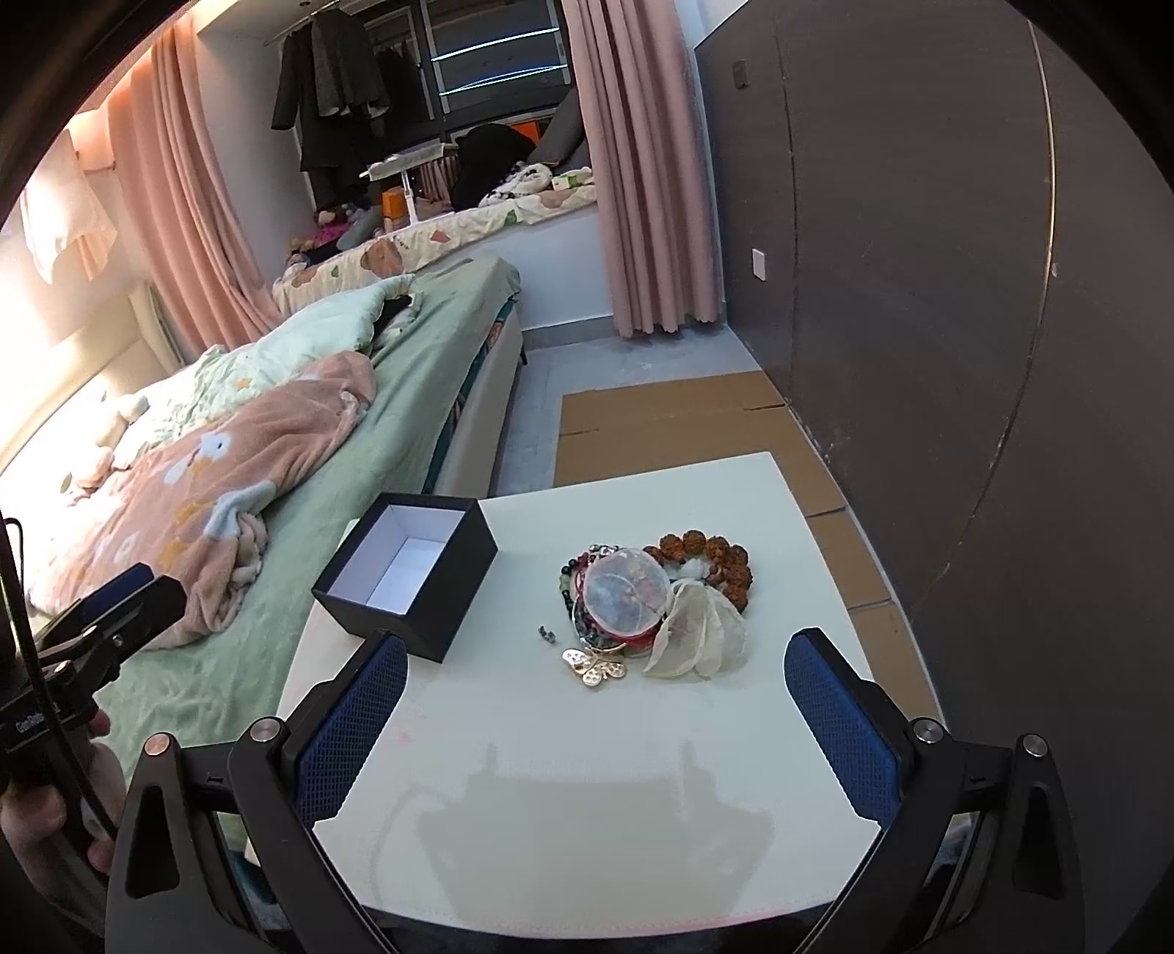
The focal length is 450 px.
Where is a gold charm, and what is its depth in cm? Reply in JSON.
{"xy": [588, 664], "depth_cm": 28.4}
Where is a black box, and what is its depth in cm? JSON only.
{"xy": [405, 574], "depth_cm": 37.4}
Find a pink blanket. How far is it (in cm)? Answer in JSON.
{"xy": [213, 508], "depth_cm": 40.6}
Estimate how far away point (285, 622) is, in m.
0.355
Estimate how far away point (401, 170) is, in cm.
134.3
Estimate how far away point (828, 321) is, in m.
0.845
